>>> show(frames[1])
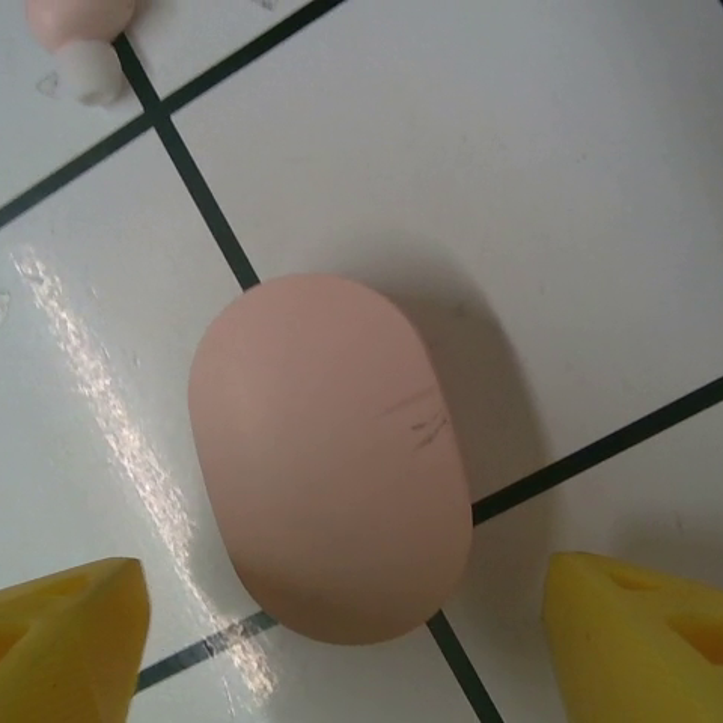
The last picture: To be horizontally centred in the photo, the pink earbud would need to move right.
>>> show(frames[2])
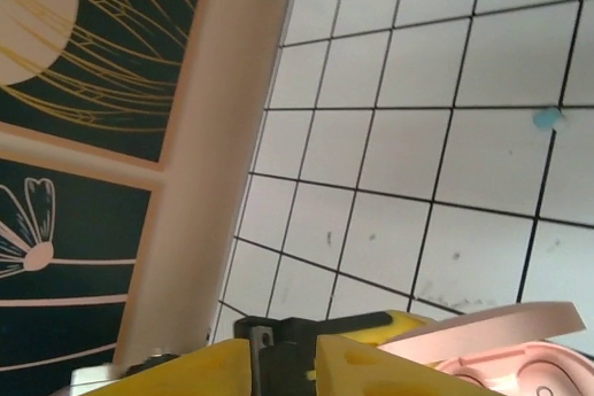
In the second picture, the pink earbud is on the right.
